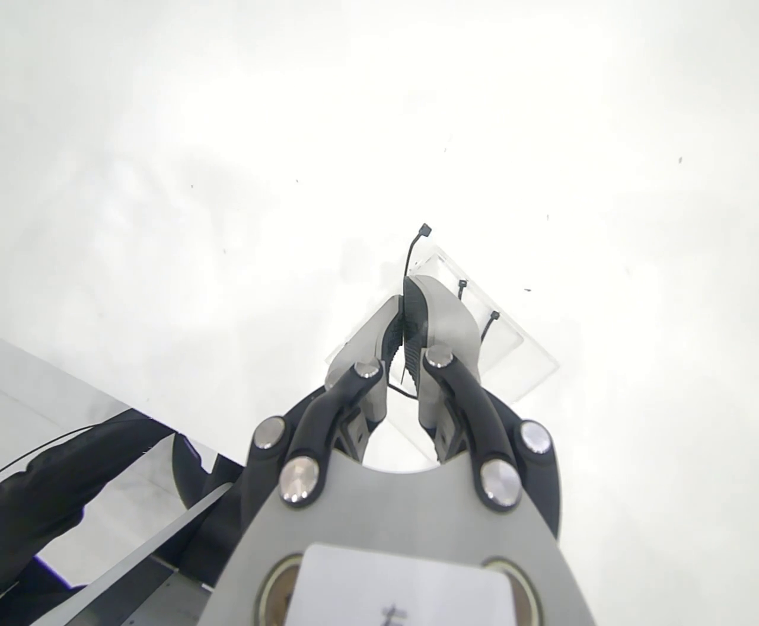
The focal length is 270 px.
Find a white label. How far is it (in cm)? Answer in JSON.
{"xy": [341, 585], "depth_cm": 4.2}
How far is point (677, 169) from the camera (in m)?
0.154
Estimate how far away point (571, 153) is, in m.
0.160
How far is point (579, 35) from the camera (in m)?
0.150
